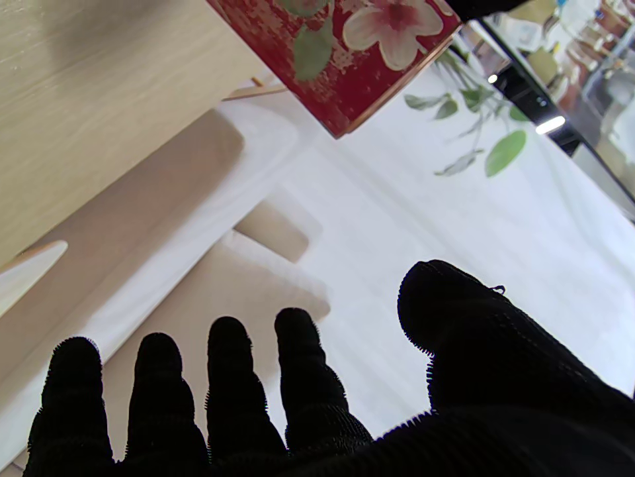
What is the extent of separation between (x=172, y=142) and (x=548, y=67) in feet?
4.051

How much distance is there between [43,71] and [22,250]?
0.929ft

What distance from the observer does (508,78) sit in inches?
48.17

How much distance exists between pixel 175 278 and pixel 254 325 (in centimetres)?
14.2

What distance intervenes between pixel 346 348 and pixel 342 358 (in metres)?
0.019

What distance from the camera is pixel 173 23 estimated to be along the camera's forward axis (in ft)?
0.983

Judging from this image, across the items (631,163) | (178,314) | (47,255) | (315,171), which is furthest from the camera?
(631,163)

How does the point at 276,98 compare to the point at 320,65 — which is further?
the point at 276,98

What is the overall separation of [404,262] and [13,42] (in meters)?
0.661

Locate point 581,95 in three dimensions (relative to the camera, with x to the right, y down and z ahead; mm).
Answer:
(869, -477, 1339)

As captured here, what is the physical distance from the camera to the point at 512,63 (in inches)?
47.78

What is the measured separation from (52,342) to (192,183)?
30.5 centimetres

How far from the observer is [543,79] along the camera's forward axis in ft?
4.125

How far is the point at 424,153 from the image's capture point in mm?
890

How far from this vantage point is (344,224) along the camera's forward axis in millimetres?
705

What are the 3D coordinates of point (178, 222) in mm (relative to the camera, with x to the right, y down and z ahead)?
(-218, -25, 540)

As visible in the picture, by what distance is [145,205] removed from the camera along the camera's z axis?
0.528 m

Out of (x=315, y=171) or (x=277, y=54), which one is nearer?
(x=277, y=54)

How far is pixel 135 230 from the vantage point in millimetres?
507

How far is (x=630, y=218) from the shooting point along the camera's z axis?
1.184m

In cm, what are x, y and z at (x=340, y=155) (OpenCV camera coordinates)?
(4.5, -17.4, 77.8)

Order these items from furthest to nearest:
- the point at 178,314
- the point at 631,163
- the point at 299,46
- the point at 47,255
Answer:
the point at 631,163
the point at 178,314
the point at 47,255
the point at 299,46

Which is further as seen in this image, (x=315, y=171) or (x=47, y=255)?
(x=315, y=171)
